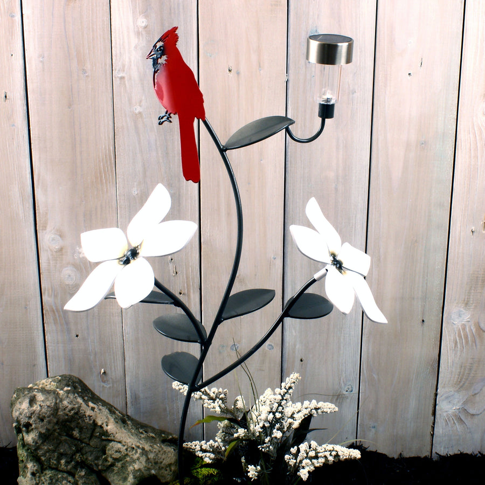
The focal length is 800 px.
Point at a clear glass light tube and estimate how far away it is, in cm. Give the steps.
Location: (327, 83)
Edges: (327, 64), (327, 104)
Apparent span = 104 - 64 = 40 px
Actual span: about 6.2 cm
Distance from the camera = focal length * actual span / apparent span = 800 * 6.2 / 40 = 124.0 cm
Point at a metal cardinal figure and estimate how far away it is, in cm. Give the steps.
Location: (178, 97)
Edges: (165, 32), (197, 181)
Apparent span = sqrt((197 - 165)^2 + (181 - 32)^2) = 152 px
Actual span: about 21.2 cm
Distance from the camera = focal length * actual span / apparent span = 800 * 21.2 / 152 = 111.6 cm
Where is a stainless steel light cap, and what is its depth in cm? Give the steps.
Location: (329, 49)
Edges: (306, 48), (353, 50)
Apparent span = sqrt((353 - 306)^2 + (50 - 48)^2) = 47 px
Actual span: about 6.9 cm
Distance from the camera = focal length * actual span / apparent span = 800 * 6.9 / 47 = 117.4 cm
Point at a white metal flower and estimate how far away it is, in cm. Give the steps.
Location: (130, 257)
Edges: (70, 310), (170, 207)
Apparent span = sqrt((170 - 70)^2 + (310 - 207)^2) = 144 px
Actual span: about 20.0 cm
Distance from the camera = focal length * actual span / apparent span = 800 * 20.0 / 144 = 111.1 cm
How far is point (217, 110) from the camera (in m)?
1.457
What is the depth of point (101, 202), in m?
1.510
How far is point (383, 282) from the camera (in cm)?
157.1
